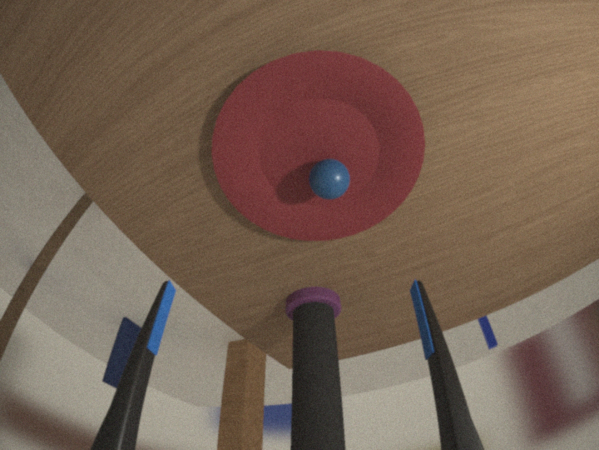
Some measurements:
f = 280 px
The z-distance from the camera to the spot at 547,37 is 17.1 cm.
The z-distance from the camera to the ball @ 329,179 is 25.1 cm.
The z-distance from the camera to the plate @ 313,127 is 25.6 cm.
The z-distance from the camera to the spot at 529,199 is 31.5 cm.
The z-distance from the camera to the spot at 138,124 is 24.8 cm.
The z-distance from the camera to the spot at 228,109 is 23.2 cm.
